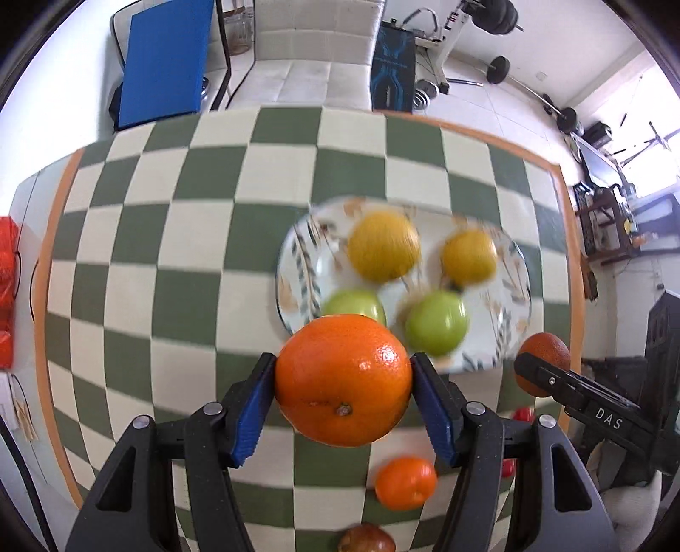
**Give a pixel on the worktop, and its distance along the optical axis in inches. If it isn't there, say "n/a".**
<128, 237>, 9 inches

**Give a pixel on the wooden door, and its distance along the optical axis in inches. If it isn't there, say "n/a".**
n/a

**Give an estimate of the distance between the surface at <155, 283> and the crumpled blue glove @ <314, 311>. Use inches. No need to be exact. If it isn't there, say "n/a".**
n/a

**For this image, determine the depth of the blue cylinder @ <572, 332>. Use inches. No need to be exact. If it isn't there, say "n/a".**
n/a

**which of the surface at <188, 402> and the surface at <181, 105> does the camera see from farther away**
The surface at <181, 105>.

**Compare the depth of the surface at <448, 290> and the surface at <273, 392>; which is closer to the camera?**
The surface at <273, 392>.

